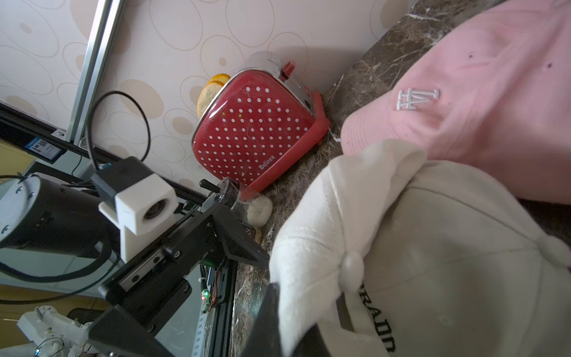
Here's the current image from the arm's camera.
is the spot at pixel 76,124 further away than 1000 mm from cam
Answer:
no
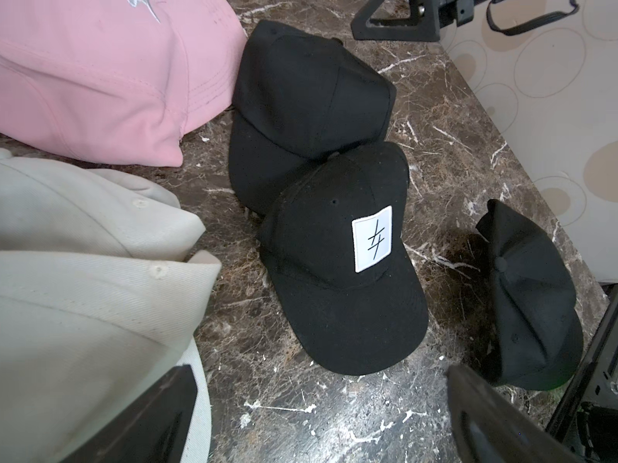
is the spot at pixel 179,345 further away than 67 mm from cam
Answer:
yes
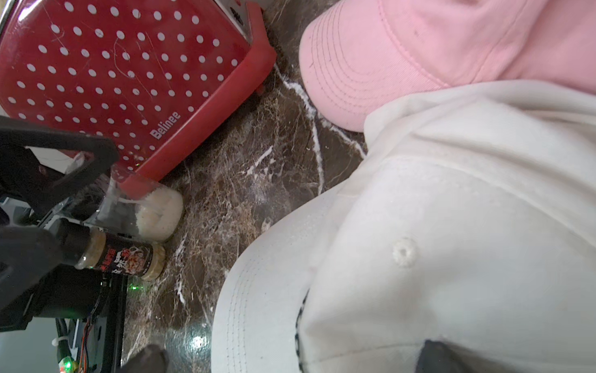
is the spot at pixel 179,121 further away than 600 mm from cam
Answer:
no
